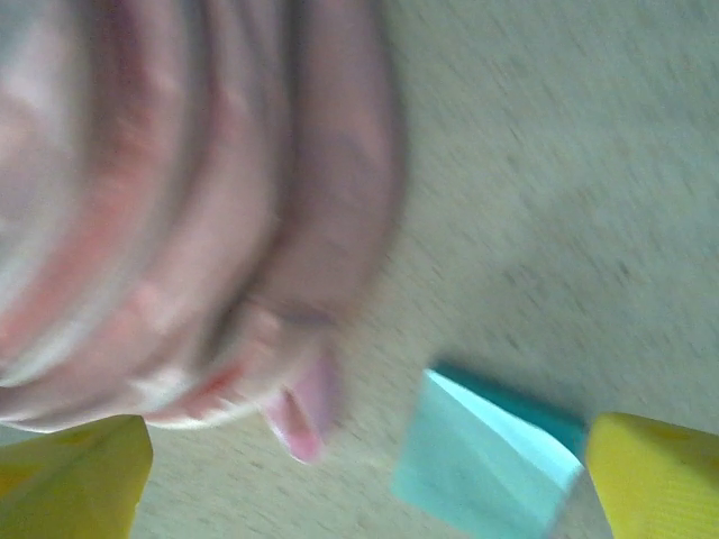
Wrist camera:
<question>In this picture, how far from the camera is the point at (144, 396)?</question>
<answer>20.3 centimeters</answer>
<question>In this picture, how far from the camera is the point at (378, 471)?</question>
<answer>24.8 centimeters</answer>
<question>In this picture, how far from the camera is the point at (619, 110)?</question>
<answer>18.6 centimeters</answer>
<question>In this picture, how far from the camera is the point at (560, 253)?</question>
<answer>20.1 centimeters</answer>
